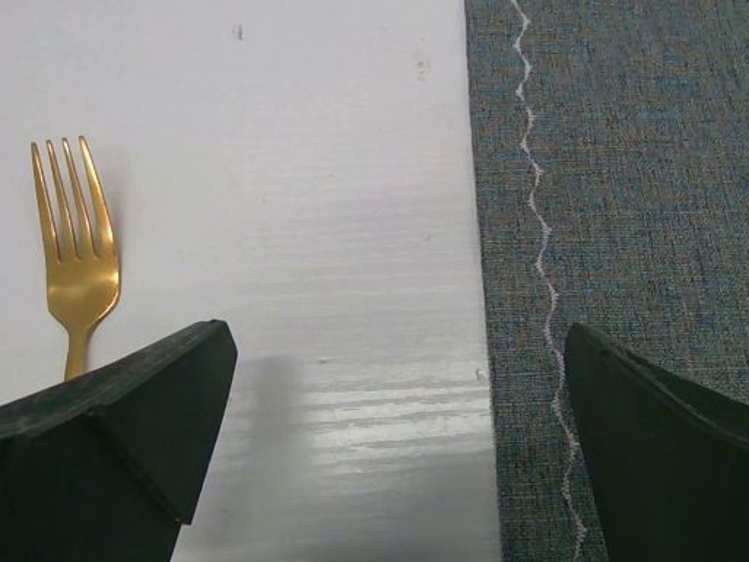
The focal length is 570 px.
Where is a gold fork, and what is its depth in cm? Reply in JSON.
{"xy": [83, 275], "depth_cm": 19.6}
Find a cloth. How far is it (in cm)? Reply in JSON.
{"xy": [672, 66], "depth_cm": 21.8}
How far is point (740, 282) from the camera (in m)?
0.188
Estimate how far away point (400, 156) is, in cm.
21.1
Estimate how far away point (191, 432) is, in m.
0.126
